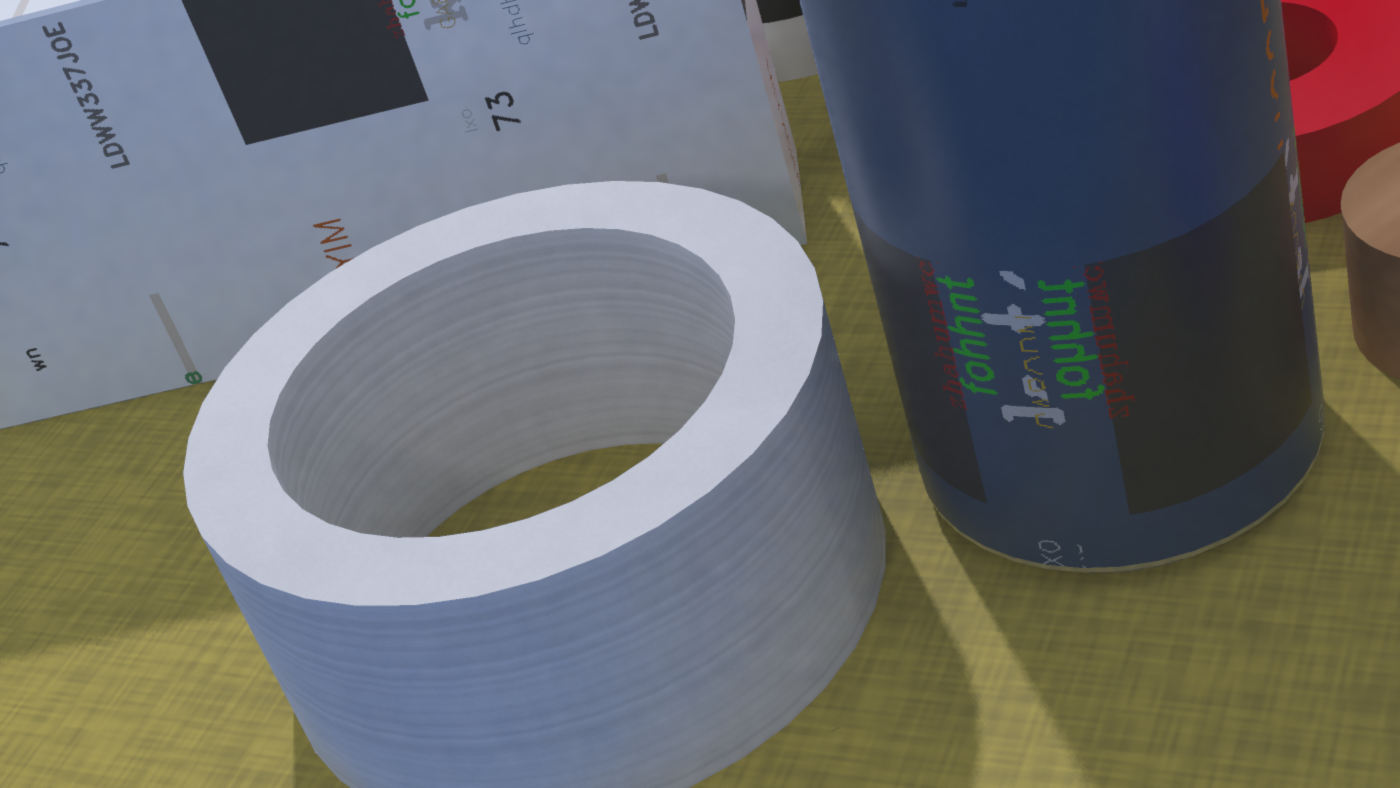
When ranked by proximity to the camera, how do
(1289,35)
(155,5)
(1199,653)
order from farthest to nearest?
(1289,35)
(155,5)
(1199,653)

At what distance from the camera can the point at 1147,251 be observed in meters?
0.301

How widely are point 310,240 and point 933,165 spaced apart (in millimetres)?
171

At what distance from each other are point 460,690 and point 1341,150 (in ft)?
0.620

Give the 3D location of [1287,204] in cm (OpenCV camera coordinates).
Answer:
(8.5, -2.7, 31.6)

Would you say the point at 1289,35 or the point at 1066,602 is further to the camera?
the point at 1289,35

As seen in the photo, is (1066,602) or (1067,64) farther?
(1066,602)

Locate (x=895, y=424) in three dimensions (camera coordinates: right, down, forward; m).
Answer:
(0.034, 0.005, 0.385)

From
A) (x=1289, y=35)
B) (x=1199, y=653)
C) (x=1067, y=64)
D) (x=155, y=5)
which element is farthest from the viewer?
(x=1289, y=35)

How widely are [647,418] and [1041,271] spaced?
4.30 inches

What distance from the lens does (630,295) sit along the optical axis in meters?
0.376

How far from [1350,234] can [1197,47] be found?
8.0 cm

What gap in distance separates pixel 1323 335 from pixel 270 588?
18.2cm

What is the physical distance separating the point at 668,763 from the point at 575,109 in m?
0.142

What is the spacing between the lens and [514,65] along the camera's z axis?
409mm

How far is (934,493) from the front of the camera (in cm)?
35.4

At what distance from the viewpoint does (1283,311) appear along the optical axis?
32.2 centimetres

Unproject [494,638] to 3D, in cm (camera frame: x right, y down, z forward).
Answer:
(-2.9, 3.4, 30.6)

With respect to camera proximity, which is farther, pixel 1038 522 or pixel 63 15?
pixel 63 15

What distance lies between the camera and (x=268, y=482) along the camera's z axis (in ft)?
1.099

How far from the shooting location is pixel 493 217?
14.95 inches

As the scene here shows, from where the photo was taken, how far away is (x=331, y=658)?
319 mm

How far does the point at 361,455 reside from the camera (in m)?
0.376
